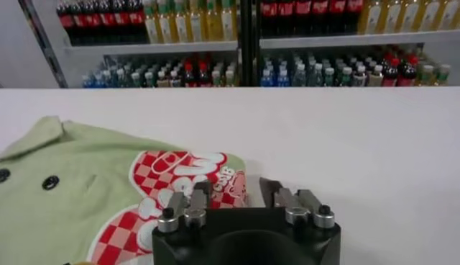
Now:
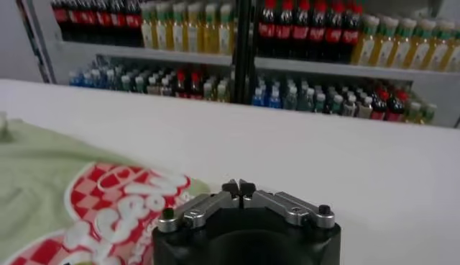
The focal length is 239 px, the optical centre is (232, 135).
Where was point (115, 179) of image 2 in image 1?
[164, 164]
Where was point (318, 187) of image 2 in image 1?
[339, 153]
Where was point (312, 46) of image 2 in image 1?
[316, 20]
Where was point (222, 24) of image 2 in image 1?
[224, 8]
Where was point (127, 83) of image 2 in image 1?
[137, 79]
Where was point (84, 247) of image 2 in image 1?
[154, 217]
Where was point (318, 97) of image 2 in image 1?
[327, 71]
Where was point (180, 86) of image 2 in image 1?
[188, 76]
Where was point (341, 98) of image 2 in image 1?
[350, 69]
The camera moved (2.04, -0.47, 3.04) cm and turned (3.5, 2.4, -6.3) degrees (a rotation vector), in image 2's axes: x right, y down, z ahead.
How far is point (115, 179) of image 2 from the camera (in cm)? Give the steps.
In image 1: (164, 164)
Lens distortion: small
Corrected for the turn = (164, 164) rotated by (-3.5, -2.4, 6.3) degrees = (149, 171)
Shift in x = 149 − 115 = 34 px
Pixels from centre = 149 − 232 = -83 px
Depth = (focal length × move right − pixels from centre × move ahead) ÷ shift = (239 × 2.04 − (-83) × 3.04) ÷ 34 = (487.56 − (-252.32)) ÷ 34 = 739.88 ÷ 34 = 21.8 cm
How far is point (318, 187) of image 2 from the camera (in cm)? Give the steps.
In image 1: (339, 153)
Lens distortion: small
Corrected for the turn = (339, 153) rotated by (-3.5, -2.4, 6.3) degrees = (325, 178)
Shift in y = 178 − 187 = -9 px, too small to triangulate
Estimated depth ≈ 26.2 cm
